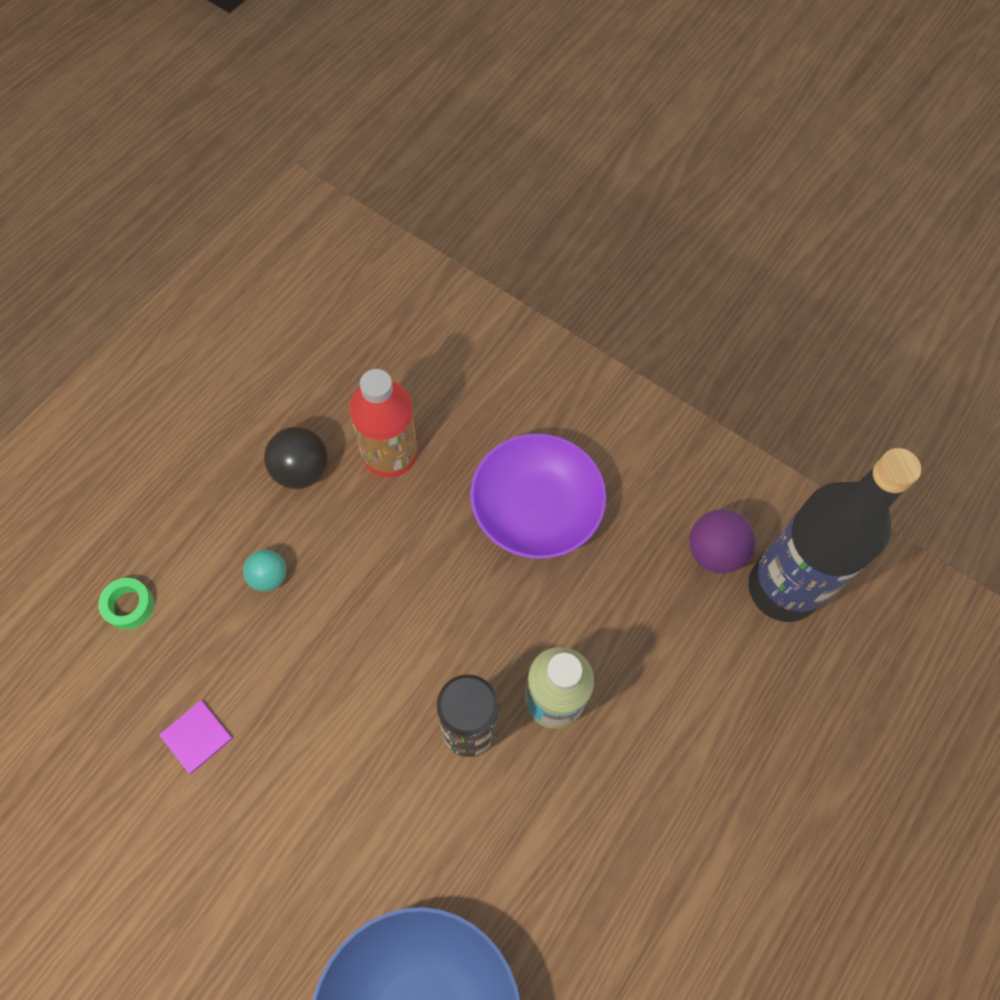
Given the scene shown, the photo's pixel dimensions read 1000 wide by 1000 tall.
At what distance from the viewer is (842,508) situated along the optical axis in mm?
786

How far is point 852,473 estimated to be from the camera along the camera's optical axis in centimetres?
183.9

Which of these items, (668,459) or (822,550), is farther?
(668,459)

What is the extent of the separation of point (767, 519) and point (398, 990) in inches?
23.29

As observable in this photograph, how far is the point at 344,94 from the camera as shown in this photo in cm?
219.3

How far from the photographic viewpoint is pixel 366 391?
90.6 cm

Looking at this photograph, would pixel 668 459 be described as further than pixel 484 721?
Yes

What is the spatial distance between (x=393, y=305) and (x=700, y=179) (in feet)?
4.075

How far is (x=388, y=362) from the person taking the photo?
1095 mm

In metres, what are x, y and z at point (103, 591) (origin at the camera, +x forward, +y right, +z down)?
(0.962, -0.402, 0.093)

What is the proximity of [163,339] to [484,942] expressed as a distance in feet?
2.423

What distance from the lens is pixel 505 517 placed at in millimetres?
1018

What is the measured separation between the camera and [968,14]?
233.4 cm

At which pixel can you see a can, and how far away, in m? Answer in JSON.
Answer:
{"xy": [468, 714], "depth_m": 0.807}

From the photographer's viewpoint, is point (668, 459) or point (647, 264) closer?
point (668, 459)

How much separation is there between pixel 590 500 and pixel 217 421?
1.393 feet

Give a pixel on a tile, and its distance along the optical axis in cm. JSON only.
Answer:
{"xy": [196, 737], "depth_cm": 92.0}

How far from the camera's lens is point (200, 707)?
0.931 m

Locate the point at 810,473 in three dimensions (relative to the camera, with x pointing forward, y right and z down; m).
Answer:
(1.837, 0.601, -0.051)
